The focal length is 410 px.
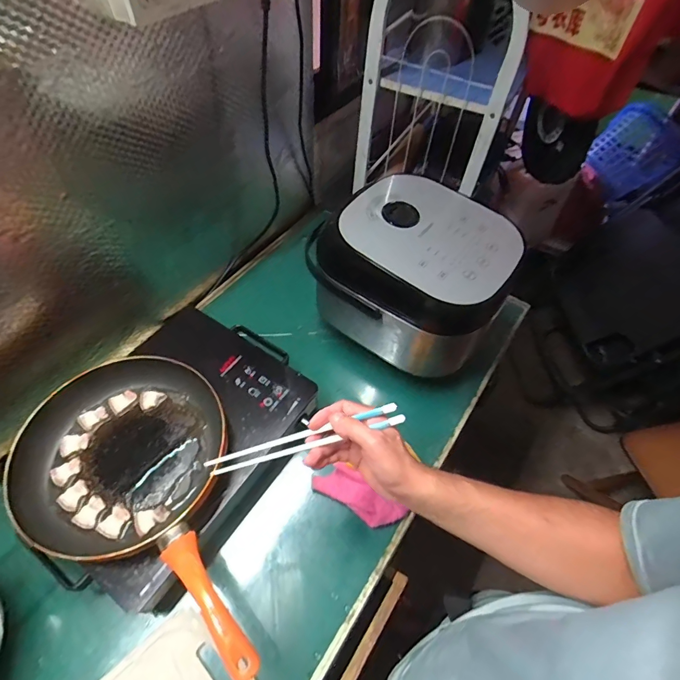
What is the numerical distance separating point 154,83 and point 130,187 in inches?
6.14

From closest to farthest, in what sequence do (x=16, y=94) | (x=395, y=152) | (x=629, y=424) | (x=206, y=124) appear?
(x=16, y=94)
(x=206, y=124)
(x=395, y=152)
(x=629, y=424)

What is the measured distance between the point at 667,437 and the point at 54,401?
1.513 meters

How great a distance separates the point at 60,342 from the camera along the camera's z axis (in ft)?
2.194

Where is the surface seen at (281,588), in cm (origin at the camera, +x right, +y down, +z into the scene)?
(-8.3, 35.7, 58.4)

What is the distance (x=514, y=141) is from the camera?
1.495m

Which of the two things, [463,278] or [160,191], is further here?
[160,191]

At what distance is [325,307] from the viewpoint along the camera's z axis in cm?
75.2

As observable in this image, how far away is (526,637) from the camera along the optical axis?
297 mm

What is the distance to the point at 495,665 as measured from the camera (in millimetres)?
298

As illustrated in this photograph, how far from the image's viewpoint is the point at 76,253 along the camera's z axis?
0.612m

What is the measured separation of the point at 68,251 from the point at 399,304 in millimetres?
500

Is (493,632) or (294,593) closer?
(493,632)

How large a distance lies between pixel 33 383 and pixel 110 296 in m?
0.184

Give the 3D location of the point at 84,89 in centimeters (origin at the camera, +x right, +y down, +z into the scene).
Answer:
(-32.5, -31.8, 51.6)

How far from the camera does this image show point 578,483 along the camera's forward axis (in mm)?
1510

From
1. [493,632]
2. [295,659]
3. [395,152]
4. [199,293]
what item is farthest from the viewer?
[395,152]

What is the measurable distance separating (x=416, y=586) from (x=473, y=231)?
2.672 feet

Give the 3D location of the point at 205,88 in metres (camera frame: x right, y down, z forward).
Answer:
(-0.224, -0.418, 0.675)

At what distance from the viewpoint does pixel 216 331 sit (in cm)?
76.2

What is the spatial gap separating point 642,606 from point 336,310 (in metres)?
0.565

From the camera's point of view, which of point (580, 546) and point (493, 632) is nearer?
point (493, 632)

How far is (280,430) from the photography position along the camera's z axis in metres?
0.646
